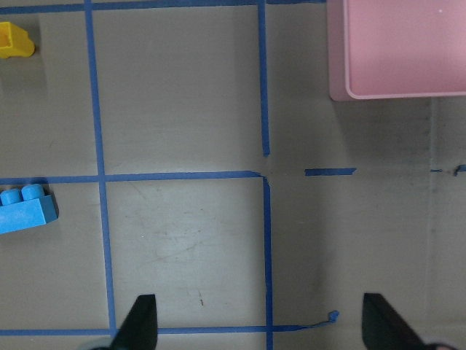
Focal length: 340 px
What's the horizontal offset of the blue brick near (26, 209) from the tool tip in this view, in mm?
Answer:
Left: 301 mm.
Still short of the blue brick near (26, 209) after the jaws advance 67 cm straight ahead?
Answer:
No.
